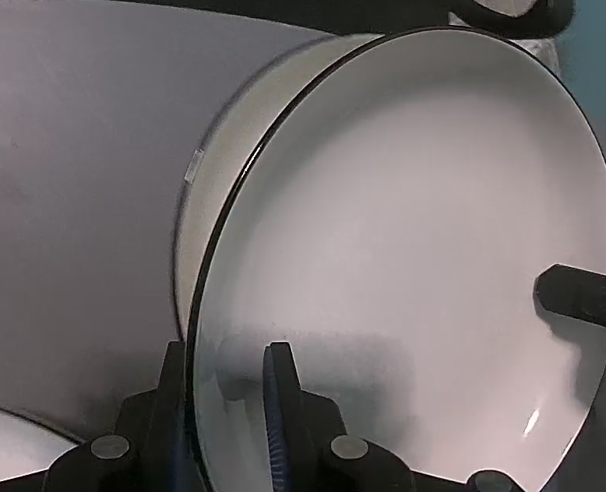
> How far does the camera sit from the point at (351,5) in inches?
18.2
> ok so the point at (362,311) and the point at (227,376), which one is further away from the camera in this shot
point at (362,311)
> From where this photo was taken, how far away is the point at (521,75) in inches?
5.4
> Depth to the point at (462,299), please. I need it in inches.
6.4
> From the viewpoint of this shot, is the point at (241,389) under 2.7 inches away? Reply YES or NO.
NO.
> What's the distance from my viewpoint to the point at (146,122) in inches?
6.4
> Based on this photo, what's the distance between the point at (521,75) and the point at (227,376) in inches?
5.0
